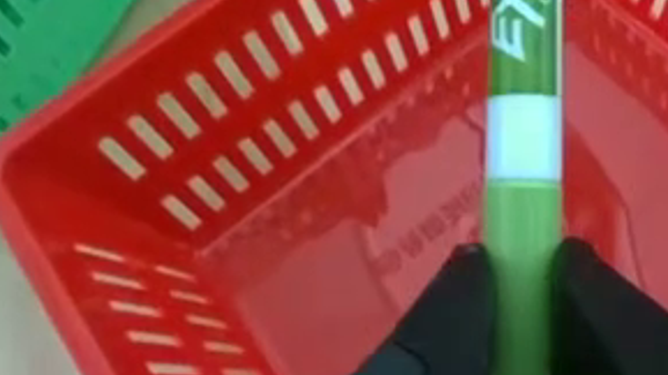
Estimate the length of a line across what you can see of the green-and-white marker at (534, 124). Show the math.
Physical size ≈ 1.0 cm
Endpoints: (487, 124), (561, 125)
Size in the image = √((561 − 487)² + (125 − 124)²) = 74 px
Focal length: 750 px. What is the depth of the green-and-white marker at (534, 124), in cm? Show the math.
Distance = focal length × physical size ÷ size in the image = 750 × 1.0 ÷ 74 = 10.1 cm
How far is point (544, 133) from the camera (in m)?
0.103
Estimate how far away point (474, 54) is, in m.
0.196
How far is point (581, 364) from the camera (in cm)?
7.9
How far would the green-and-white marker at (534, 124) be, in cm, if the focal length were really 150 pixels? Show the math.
Distance = focal length × physical size ÷ size in the image = 150 × 1.0 ÷ 74 = 2.0 cm
